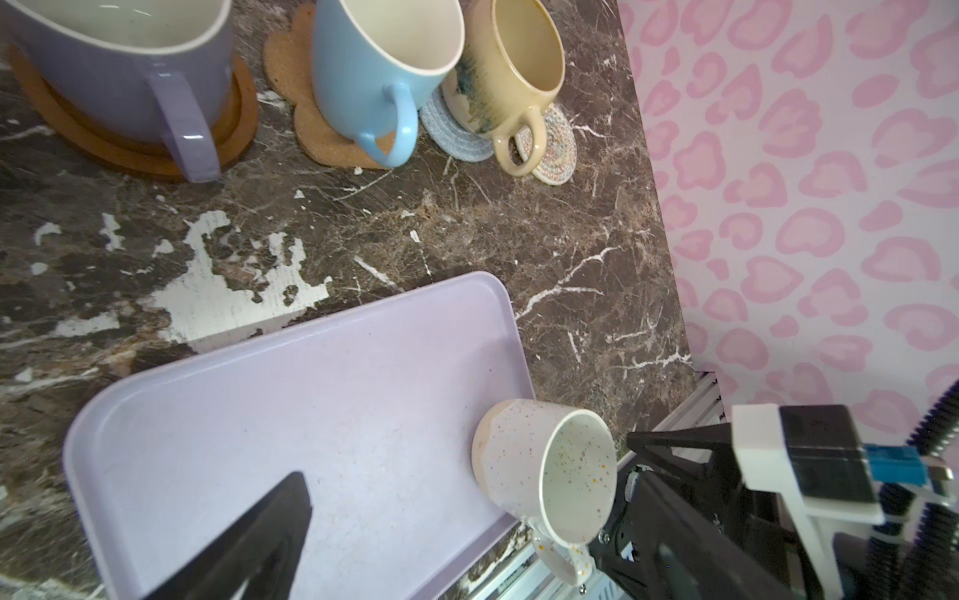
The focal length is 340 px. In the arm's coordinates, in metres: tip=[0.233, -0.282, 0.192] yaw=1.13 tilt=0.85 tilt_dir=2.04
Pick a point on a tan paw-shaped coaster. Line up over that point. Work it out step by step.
Tan paw-shaped coaster: pixel (334, 151)
Going straight down, the gripper lands at: (319, 414)
Error right in the picture ≈ -0.002 m
Error up in the picture ≈ 0.186 m
Picture right, in the arm's axes = (cos(yaw), sin(yaw)) = (cos(1.13), sin(1.13)) = (0.427, 0.904)
Picture up, in the arm's axes = (-sin(yaw), cos(yaw)) = (-0.904, 0.427)
Move = error right × picture right + error up × picture up = -0.002 × (0.427, 0.904) + 0.186 × (-0.904, 0.427) = (-0.169, 0.078) m
Goal = tip + move = (0.233, -0.282) + (-0.169, 0.078) = (0.064, -0.204) m
Length of the move = √((-0.169)² + 0.078²) = 0.186 m
Lined up already (within 0.02 m)? 0.186 ≥ 0.02, so no
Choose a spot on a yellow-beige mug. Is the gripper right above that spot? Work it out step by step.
Yellow-beige mug: pixel (504, 82)
Going straight down, the gripper lands at: (319, 414)
Error right in the picture ≈ 0.102 m
Error up in the picture ≈ 0.235 m
Picture right, in the arm's axes = (cos(yaw), sin(yaw)) = (cos(1.13), sin(1.13)) = (0.427, 0.904)
Picture up, in the arm's axes = (-sin(yaw), cos(yaw)) = (-0.904, 0.427)
Move = error right × picture right + error up × picture up = 0.102 × (0.427, 0.904) + 0.235 × (-0.904, 0.427) = (-0.169, 0.193) m
Goal = tip + move = (0.233, -0.282) + (-0.169, 0.193) = (0.064, -0.089) m
Length of the move = √((-0.169)² + 0.193²) = 0.257 m
Lined up (within 0.02 m)? 0.257 ≥ 0.02, so no
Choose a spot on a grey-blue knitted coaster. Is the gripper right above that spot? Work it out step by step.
Grey-blue knitted coaster: pixel (471, 148)
Going straight down, the gripper lands at: (319, 414)
Error right in the picture ≈ 0.128 m
Error up in the picture ≈ 0.233 m
Picture right, in the arm's axes = (cos(yaw), sin(yaw)) = (cos(1.13), sin(1.13)) = (0.427, 0.904)
Picture up, in the arm's axes = (-sin(yaw), cos(yaw)) = (-0.904, 0.427)
Move = error right × picture right + error up × picture up = 0.128 × (0.427, 0.904) + 0.233 × (-0.904, 0.427) = (-0.156, 0.215) m
Goal = tip + move = (0.233, -0.282) + (-0.156, 0.215) = (0.077, -0.067) m
Length of the move = √((-0.156)² + 0.215²) = 0.266 m
Lined up (within 0.02 m)? 0.266 ≥ 0.02, so no
